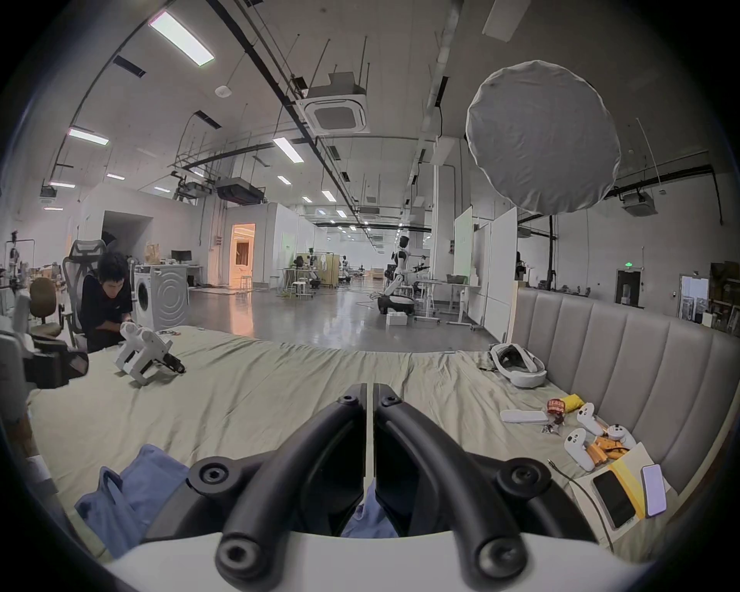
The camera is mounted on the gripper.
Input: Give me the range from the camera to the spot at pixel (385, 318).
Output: 4.02 m
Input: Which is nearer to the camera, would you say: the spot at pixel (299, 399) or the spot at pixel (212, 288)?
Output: The spot at pixel (299, 399)
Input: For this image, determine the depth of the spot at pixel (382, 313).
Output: 4.27 m
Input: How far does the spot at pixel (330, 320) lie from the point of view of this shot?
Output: 3.65 m
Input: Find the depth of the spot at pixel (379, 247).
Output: 7.02 m
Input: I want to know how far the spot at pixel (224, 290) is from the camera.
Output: 5.68 m
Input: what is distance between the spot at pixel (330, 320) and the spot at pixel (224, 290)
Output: 4.26 m
